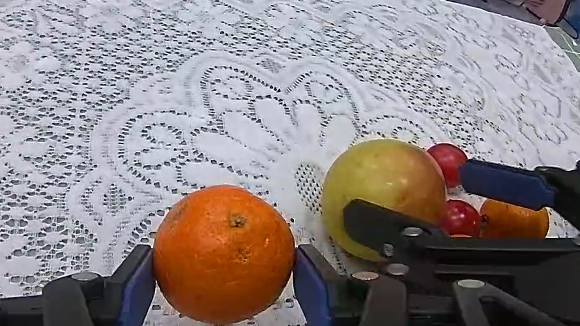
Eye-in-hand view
With one ping from a sonar on the camera, would it pick up the echo off the orange fruit at (225, 248) before the one off the yellow-green fruit at (384, 171)?
Yes.

If the picture loses rows of pixels from its top, does the orange fruit at (225, 248) outlast the yellow-green fruit at (384, 171)?
Yes.

If the robot was trying to centre the yellow-green fruit at (384, 171), did its aim overshoot to the right?
No.

Is it untrue that the orange fruit at (225, 248) is not right of the yellow-green fruit at (384, 171)?
No.

